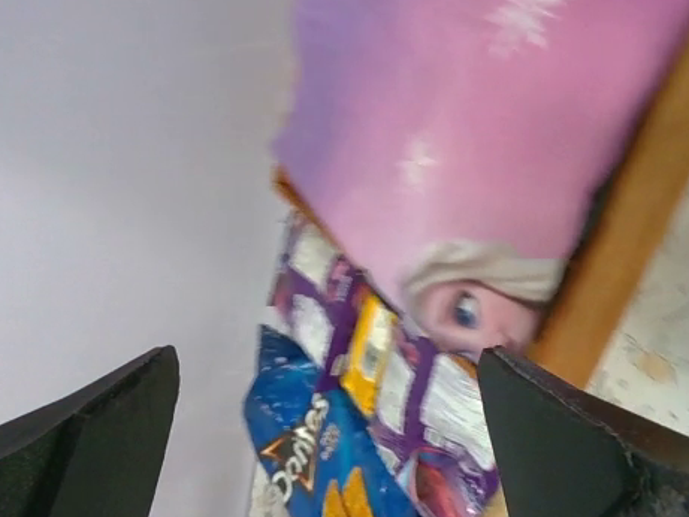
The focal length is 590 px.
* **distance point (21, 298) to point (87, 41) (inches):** 9.6
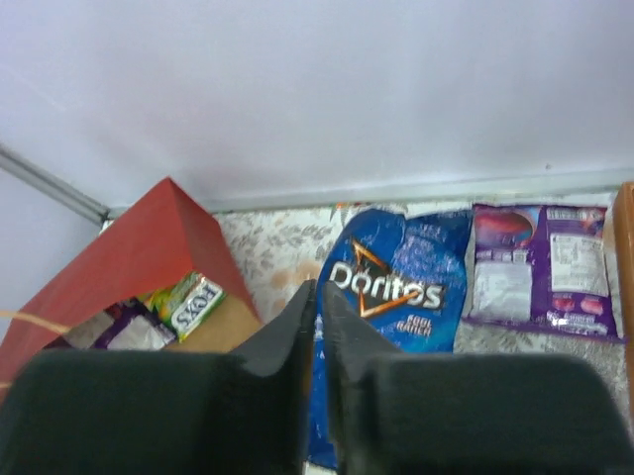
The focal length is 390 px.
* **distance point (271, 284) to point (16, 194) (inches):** 20.5
